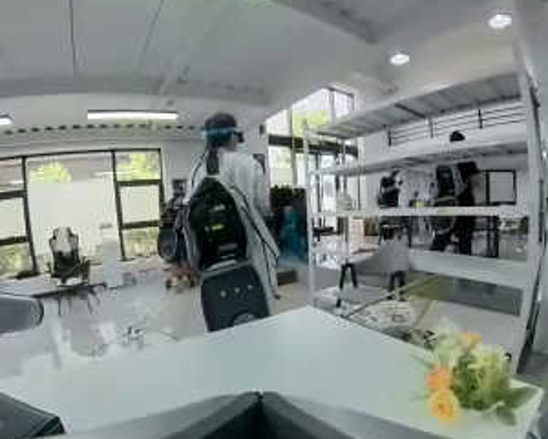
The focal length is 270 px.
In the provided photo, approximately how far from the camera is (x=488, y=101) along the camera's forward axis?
71.40 inches

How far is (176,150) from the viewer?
208.22 inches

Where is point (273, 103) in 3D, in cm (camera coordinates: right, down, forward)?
(-1.0, -175.1, 411.9)

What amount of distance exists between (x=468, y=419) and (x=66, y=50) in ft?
11.817

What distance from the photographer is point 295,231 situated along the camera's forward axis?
16.691 ft

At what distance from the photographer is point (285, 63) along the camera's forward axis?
129.17 inches

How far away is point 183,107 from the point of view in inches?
169.62

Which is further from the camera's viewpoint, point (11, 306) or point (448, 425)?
point (448, 425)

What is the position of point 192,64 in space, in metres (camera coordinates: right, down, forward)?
(-0.941, -1.857, 3.102)

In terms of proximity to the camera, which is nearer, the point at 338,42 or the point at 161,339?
the point at 161,339

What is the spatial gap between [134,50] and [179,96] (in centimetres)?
97.3

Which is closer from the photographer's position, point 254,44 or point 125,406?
point 125,406

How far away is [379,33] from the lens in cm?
249.2

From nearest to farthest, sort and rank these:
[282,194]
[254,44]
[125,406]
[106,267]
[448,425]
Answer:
[448,425] → [125,406] → [254,44] → [106,267] → [282,194]

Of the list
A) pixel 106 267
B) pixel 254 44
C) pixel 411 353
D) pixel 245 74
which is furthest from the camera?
pixel 106 267

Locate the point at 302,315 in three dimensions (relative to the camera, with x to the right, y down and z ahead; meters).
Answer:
(0.078, 0.257, 0.712)

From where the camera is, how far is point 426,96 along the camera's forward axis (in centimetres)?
184.1

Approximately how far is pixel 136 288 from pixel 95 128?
9.732 feet

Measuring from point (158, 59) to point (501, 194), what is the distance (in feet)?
14.570

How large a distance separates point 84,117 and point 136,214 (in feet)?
6.517

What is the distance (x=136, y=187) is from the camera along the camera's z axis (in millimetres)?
5098

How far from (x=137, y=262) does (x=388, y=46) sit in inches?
194.85

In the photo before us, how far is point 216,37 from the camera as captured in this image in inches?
103.34
